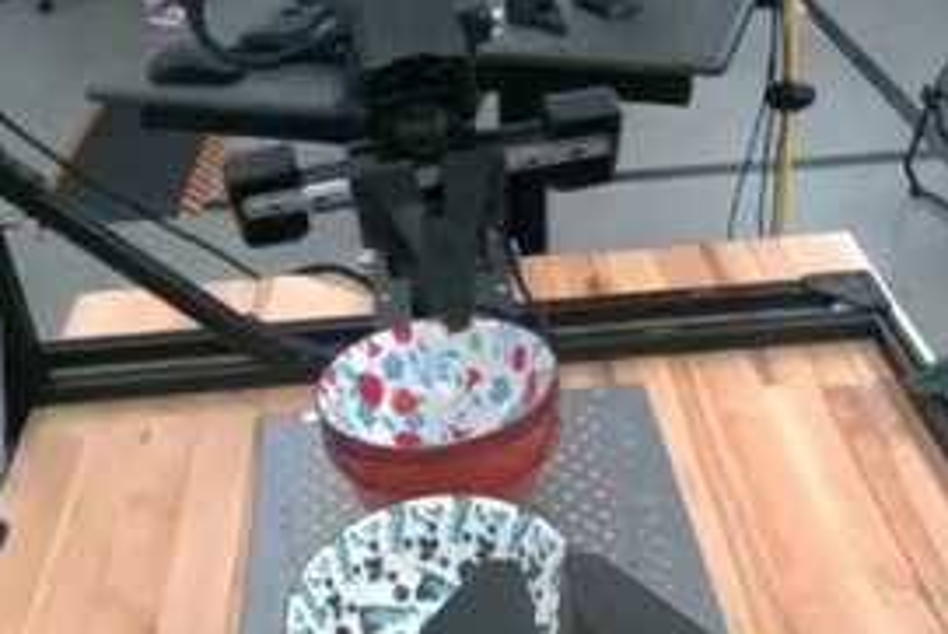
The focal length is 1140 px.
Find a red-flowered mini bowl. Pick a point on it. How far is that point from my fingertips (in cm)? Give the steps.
Where the fingertips would meet: pixel (549, 602), depth ≈ 10.9 cm
Red-flowered mini bowl: pixel (435, 390), depth ≈ 58.2 cm
Ahead = object depth - fingertip depth = 58.2 - 10.9 = 47.3 cm
Right of the fingertips ≈ -1.3 cm
Down from the fingertips ≈ -2.8 cm
Distance = sqrt(ahead^2 + right^2 + down^2) = sqrt(47.3^2 + (-1.3)^2 + (-2.8)^2) = 47.4 cm
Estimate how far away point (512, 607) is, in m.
0.092
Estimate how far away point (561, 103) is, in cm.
52.9
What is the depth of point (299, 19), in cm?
146.8
